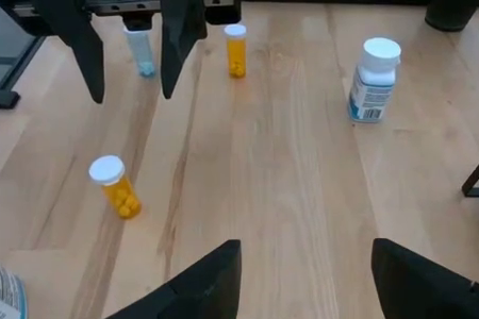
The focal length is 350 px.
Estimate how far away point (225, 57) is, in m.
0.476
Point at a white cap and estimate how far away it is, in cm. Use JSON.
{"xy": [106, 169], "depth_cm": 27.6}
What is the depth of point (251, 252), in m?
0.304
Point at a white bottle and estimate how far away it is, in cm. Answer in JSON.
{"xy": [376, 68], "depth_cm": 35.6}
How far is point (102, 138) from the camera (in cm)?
37.8
